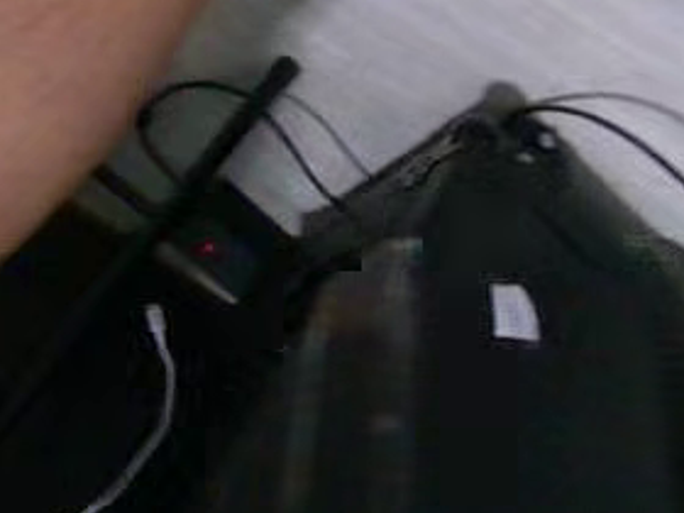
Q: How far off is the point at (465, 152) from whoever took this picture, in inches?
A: 29.4 inches
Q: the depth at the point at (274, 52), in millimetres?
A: 871 millimetres
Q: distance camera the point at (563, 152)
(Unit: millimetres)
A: 772 millimetres
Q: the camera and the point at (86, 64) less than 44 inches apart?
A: yes
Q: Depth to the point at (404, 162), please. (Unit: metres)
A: 0.879 metres
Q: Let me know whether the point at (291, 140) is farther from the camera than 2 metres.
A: no
